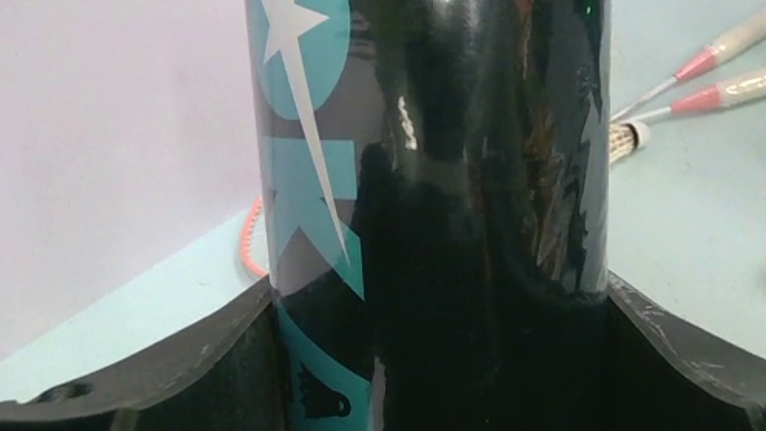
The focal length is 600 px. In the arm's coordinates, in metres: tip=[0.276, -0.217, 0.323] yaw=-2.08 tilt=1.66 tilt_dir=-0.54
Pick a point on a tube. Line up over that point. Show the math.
Tube: at (433, 116)
Where the gripper would land: (446, 270)
Gap right in the picture ~ 0.019 m, ignoring height (the point only appears left of the landing spot because of the viewpoint)
Gap up in the picture ~ -0.022 m, ignoring height (the point only appears above the landing spot because of the viewpoint)
Picture right, in the arm's axes = (cos(yaw), sin(yaw)) = (cos(-2.08), sin(-2.08)) = (-0.487, -0.873)
Picture up, in the arm's axes = (-sin(yaw), cos(yaw)) = (0.873, -0.487)
Move = gap right * picture right + gap up * picture up = 0.019 * (-0.487, -0.873) + (-0.022) * (0.873, -0.487) = (-0.028, -0.006) m
Target = tip + move = (0.276, -0.217) + (-0.028, -0.006) = (0.248, -0.223) m
Length of the move = sqrt((-0.028)**2 + (-0.006)**2) = 0.029 m
Lined up before the move (within 0.02 m)? 0.029 >= 0.02, so no
